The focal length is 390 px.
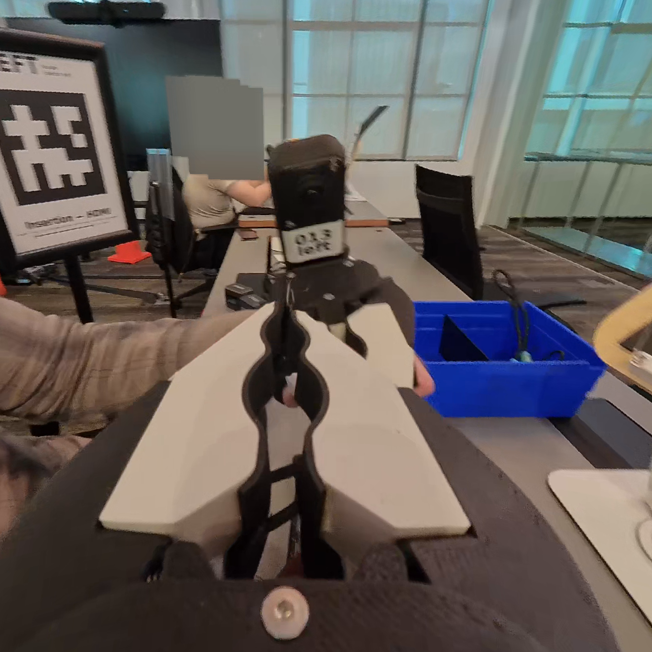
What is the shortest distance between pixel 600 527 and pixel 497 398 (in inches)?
7.19

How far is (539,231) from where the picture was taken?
4.95 m

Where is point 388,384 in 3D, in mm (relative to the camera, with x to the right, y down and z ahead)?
(14, 15, 97)

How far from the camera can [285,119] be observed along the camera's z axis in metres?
4.87

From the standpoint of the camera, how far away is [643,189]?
203.33 inches

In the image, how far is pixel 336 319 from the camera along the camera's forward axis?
246mm

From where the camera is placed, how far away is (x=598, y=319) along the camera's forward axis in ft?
9.13

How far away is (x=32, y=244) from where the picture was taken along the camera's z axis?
578 millimetres

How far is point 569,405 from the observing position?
0.58 metres

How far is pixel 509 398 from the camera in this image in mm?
566

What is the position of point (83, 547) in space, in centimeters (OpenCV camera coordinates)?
(-3.8, 3.5, 5.4)

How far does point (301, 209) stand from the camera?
9.32 inches

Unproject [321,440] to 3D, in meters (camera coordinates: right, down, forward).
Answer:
(-0.002, 0.024, 0.078)
